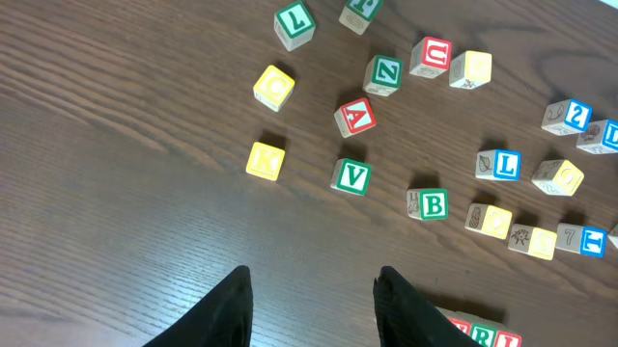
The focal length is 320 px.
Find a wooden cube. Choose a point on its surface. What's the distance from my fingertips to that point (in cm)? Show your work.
Where the fingertips would meet: at (308, 284), depth ≈ 9.5 cm
Wooden cube: at (354, 117), depth ≈ 30.6 cm
Forward = object depth - fingertip depth = 30.6 - 9.5 = 21.1 cm
Right of the fingertips ≈ 4.3 cm
Down from the fingertips ≈ -8.9 cm
Total distance = √(forward² + right² + down²) = √(21.1² + 4.3² + (-8.9)²) = 23.3 cm
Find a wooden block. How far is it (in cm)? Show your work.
Position in the image: (558, 177)
Edge pixels: (546, 192), (570, 162)
Size in pixels = √((570 - 546)² + (192 - 162)²) = 38 px
Real size ≈ 4.1 cm
Distance = focal length × real size / size in pixels = 320 × 4.1 / 38 = 34.5 cm
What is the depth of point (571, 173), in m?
0.338
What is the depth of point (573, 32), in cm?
37.8
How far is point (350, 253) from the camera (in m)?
0.334
